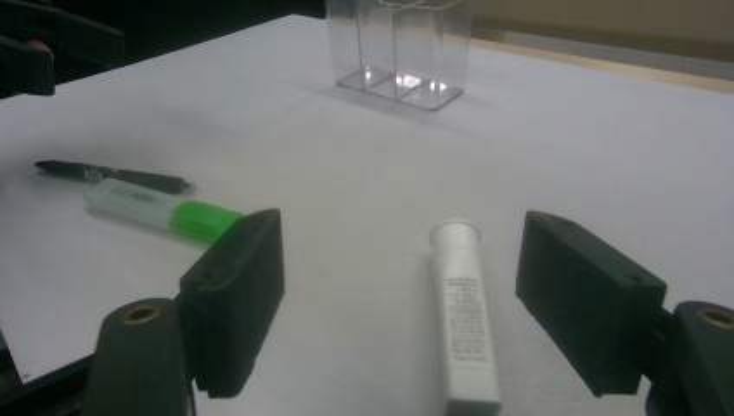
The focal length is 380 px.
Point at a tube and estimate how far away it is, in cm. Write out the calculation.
Pixel: (466, 319)
Edges: (441, 321), (487, 317)
Size in the image = √((487 − 441)² + (321 − 317)²) = 46 px
Real size ≈ 1.9 cm
Depth = focal length × real size ÷ size in the image = 380 × 1.9 ÷ 46 = 15.7 cm
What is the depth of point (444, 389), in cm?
13.6
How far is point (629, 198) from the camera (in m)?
0.237
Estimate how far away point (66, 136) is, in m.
0.343
